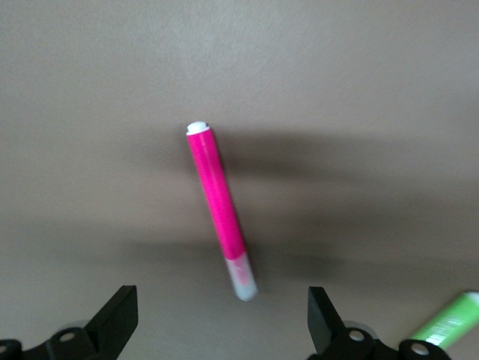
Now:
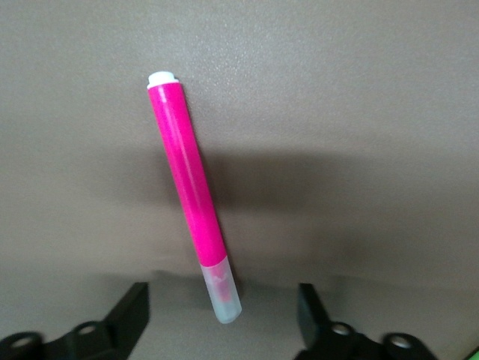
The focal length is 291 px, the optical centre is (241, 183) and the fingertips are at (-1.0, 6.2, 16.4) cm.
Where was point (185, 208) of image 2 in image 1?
[214, 218]
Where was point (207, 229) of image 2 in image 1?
[231, 231]
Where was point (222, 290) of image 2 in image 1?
[241, 276]
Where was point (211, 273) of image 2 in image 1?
[233, 264]
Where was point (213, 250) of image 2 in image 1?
[235, 246]
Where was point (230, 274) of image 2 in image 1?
[247, 259]
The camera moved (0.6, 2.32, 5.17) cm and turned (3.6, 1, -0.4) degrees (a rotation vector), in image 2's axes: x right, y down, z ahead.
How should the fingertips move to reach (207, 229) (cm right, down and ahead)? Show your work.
In image 1: (231, 231)
Lens distortion: small
With the camera's turn undone = (231, 231) rotated by (-3.6, -1, 0.4) degrees = (225, 250)
Parallax in y = 250 − 229 = 21 px
Pixels from centre = 250 − 183 = 67 px
Depth = (focal length × move down − pixels from centre × move ahead) ÷ parallax = (291 × 2.32 − 67 × 5.17) ÷ 21 = (675.12 − 346.39) ÷ 21 = 328.73 ÷ 21 = 15.7 cm
Right of the camera = (x − centre x) × depth ÷ focal length = (207 − 241) × 15.7 ÷ 291 = -1.8 cm
Down from the camera = (y − centre y) × depth ÷ focal length = (229 − 183) × 15.7 ÷ 291 = 2.5 cm
From the fingertips = (right, down, depth) − fingertips = (-1.8, 2.5, 15.7) − (-1.0, 6.2, 16.4) = (-0.8, -3.7, -0.7) cm
Between the fingers? no
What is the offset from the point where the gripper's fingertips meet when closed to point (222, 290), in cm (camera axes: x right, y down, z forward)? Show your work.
In image 1: (241, 276)
Lens distortion: small
With the camera's turn undone = (241, 276) rotated by (-3.6, -1, 0.4) degrees = (235, 297)
Parallax in x = 235 − 222 = 13 px
Pixels from centre = 235 − 241 = -6 px
Depth = (focal length × move right − pixels from centre × move ahead) ÷ parallax = (291 × 0.6 − (-6) × 5.17) ÷ 13 = (174.6 − (-31.02)) ÷ 13 = 205.62 ÷ 13 = 15.8 cm
Right of the camera = (x − centre x) × depth ÷ focal length = (222 − 241) × 15.8 ÷ 291 = -1.0 cm
Down from the camera = (y − centre y) × depth ÷ focal length = (290 − 183) × 15.8 ÷ 291 = 5.8 cm
From the fingertips = (right, down, depth) − fingertips = (-1.0, 5.8, 15.8) − (-1.0, 6.2, 16.4) = (0.0, -0.4, -0.6) cm
Between the fingers? yes
